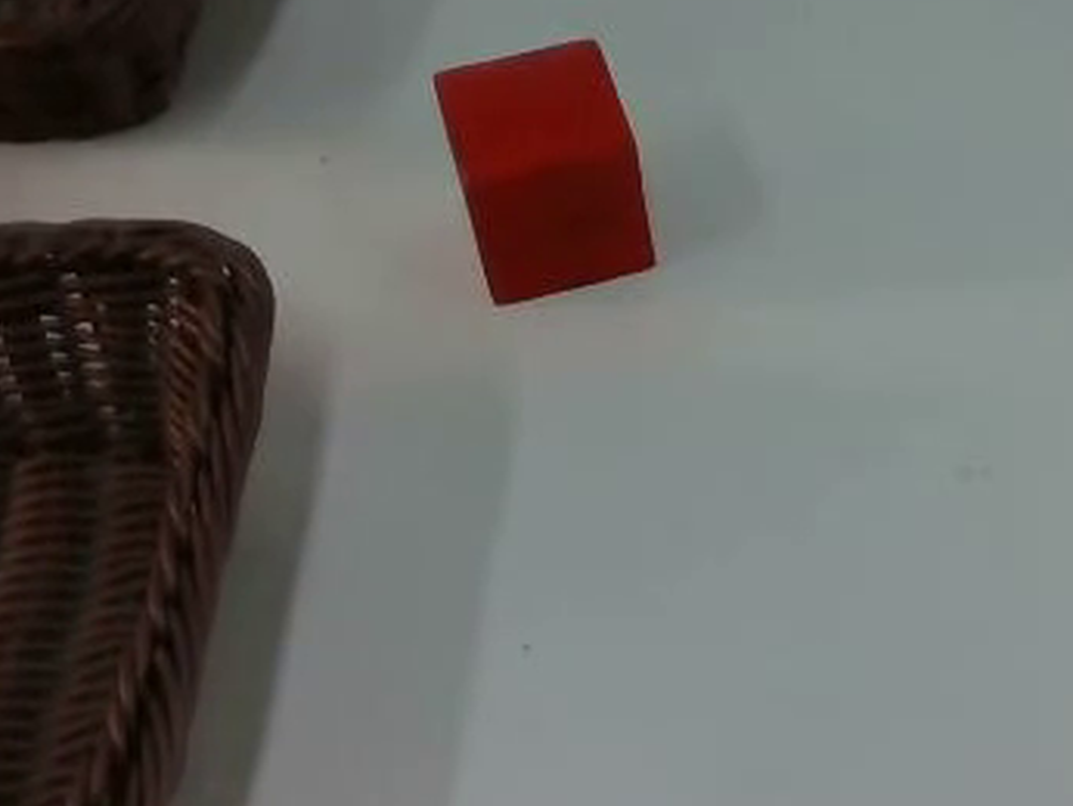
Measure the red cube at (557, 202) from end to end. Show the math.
True size ≈ 6.7 cm
Edge pixels: (520, 54), (578, 285)
Size in pixels = √((578 − 520)² + (285 − 54)²) = 238 px
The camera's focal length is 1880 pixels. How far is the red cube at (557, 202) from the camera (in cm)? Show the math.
Distance = focal length × true size ÷ size in pixels = 1880 × 6.7 ÷ 238 = 52.9 cm
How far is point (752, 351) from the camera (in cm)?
52.9
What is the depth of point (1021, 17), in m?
0.618
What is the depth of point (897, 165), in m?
0.575
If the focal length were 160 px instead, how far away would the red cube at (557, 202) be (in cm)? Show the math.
Distance = focal length × true size ÷ size in pixels = 160 × 6.7 ÷ 238 = 4.5 cm
